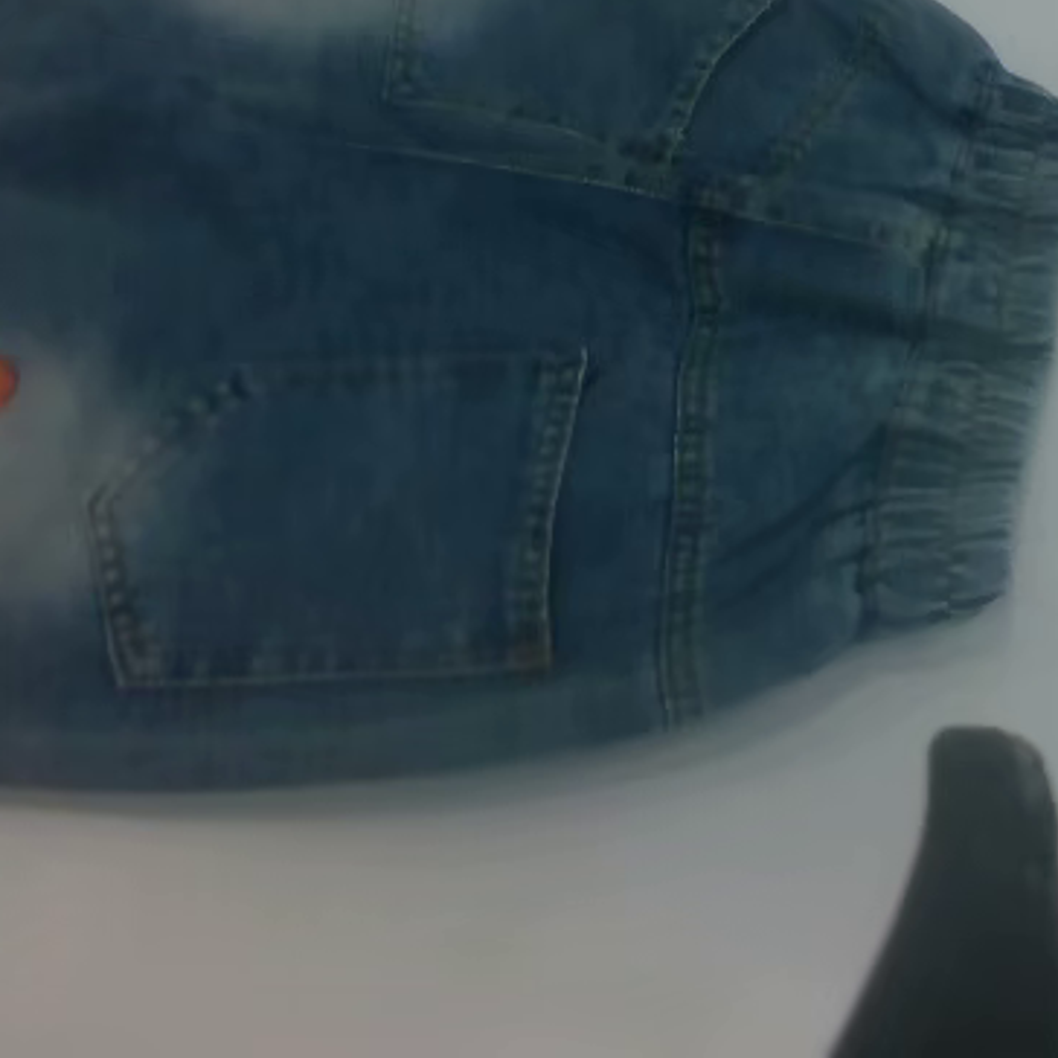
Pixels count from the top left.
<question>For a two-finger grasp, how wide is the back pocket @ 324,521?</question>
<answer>12.4 cm</answer>
